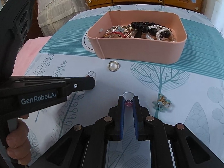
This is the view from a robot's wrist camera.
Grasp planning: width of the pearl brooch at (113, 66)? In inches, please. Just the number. 0.9
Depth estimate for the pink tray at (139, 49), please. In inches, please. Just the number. 6.4
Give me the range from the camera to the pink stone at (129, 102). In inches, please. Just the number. 5.3
